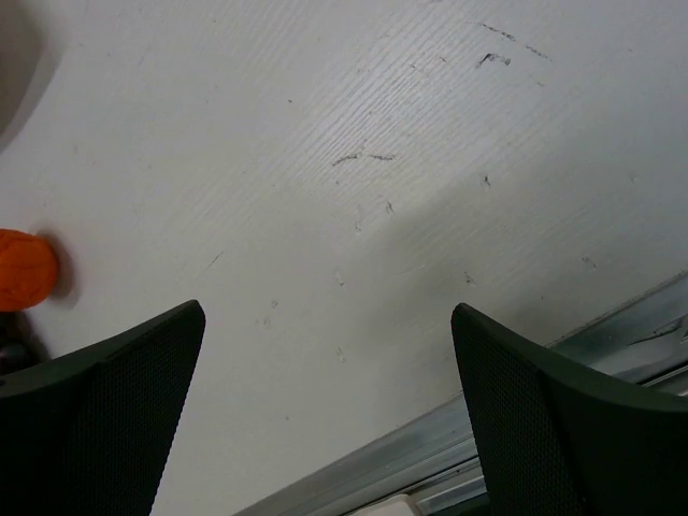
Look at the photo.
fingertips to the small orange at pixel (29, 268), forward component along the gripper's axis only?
~11.8 cm

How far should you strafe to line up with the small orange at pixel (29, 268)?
left: 23.8 cm

